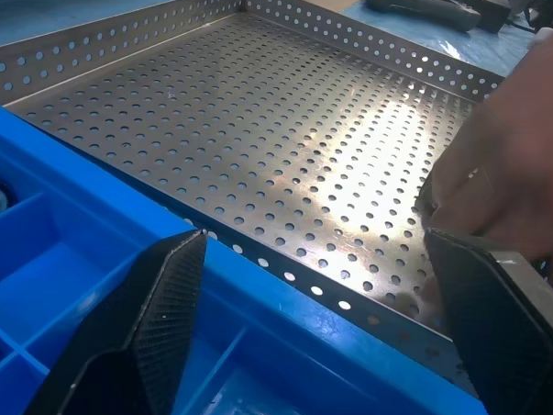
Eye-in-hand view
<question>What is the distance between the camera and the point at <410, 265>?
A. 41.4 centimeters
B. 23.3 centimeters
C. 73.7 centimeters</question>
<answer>B</answer>
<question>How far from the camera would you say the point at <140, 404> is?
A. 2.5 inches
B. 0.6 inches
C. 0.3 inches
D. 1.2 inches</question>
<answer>A</answer>
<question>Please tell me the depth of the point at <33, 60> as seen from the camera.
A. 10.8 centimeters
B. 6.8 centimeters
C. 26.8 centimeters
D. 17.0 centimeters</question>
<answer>C</answer>
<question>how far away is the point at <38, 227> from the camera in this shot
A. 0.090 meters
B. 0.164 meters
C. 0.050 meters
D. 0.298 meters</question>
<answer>B</answer>
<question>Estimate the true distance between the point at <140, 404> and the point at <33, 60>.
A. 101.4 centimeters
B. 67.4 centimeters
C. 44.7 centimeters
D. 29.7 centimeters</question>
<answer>D</answer>
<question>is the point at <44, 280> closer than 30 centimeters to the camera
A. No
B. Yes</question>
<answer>B</answer>
